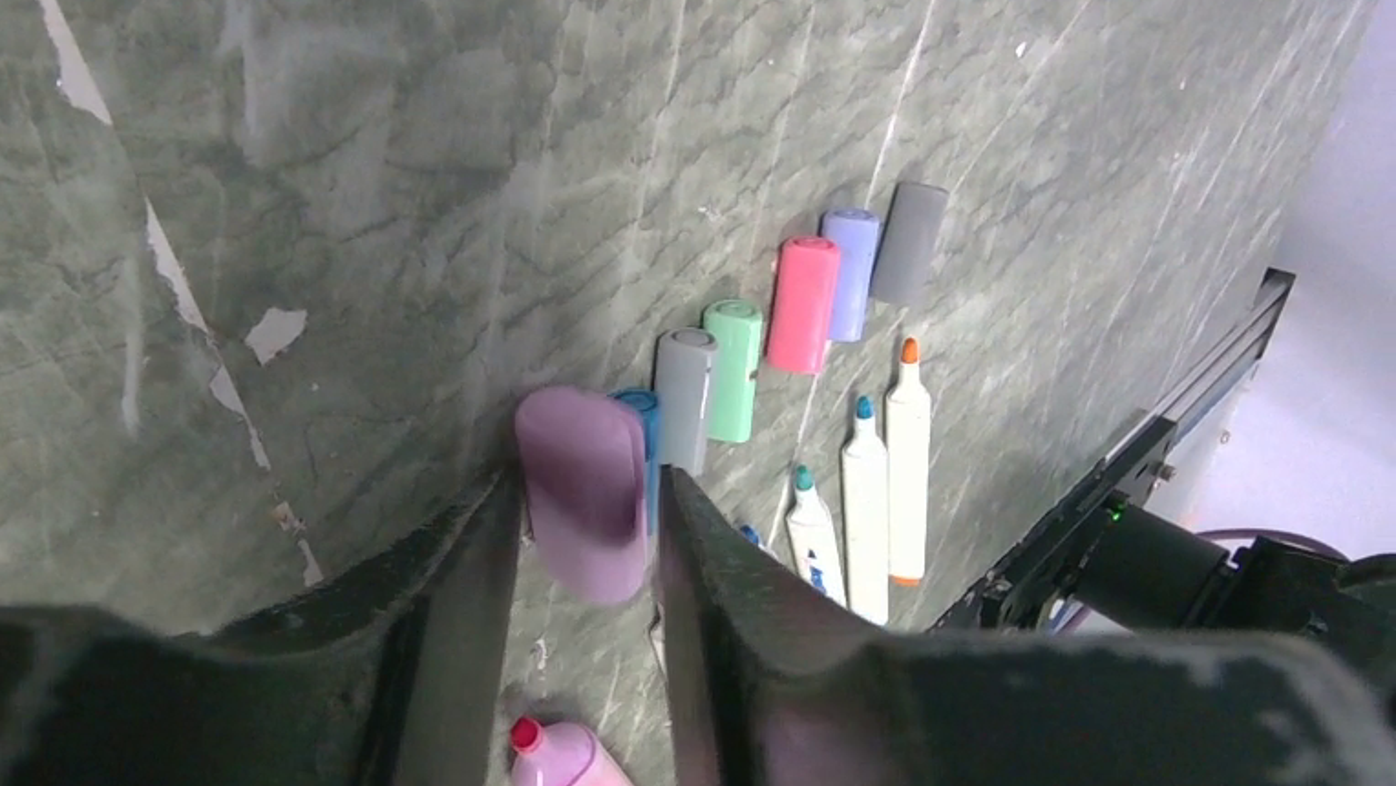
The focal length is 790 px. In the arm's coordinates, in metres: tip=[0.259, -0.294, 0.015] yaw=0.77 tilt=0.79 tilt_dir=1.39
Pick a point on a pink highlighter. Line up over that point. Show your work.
Pink highlighter: at (571, 779)
Going straight down, the gripper lands at: (587, 479)
Offset right in the picture ≈ -0.004 m
Offset up in the picture ≈ -0.084 m
Picture right, in the arm's axes = (cos(yaw), sin(yaw)) = (cos(0.77), sin(0.77)) = (0.718, 0.696)
Picture up, in the arm's axes = (-sin(yaw), cos(yaw)) = (-0.696, 0.718)
Move = offset right × picture right + offset up × picture up = -0.004 × (0.718, 0.696) + (-0.084) × (-0.696, 0.718) = (0.056, -0.063) m
New position = tip + move = (0.259, -0.294) + (0.056, -0.063) = (0.315, -0.357) m
Distance to move = √(0.056² + (-0.063)²) = 0.084 m
Lined up before the move (within 0.02 m)? 0.084 ≥ 0.02, so no
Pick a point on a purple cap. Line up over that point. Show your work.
Purple cap: at (850, 225)
Going straight down, the gripper lands at: (587, 479)
Offset right in the picture ≈ 0.077 m
Offset up in the picture ≈ 0.036 m
Picture right, in the arm's axes = (cos(yaw), sin(yaw)) = (cos(0.77), sin(0.77)) = (0.718, 0.696)
Picture up, in the arm's axes = (-sin(yaw), cos(yaw)) = (-0.696, 0.718)
Move = offset right × picture right + offset up × picture up = 0.077 × (0.718, 0.696) + 0.036 × (-0.696, 0.718) = (0.030, 0.079) m
New position = tip + move = (0.259, -0.294) + (0.030, 0.079) = (0.289, -0.215) m
Distance to move = √(0.030² + 0.079²) = 0.085 m
Lined up before the move (within 0.02 m)? 0.085 ≥ 0.02, so no
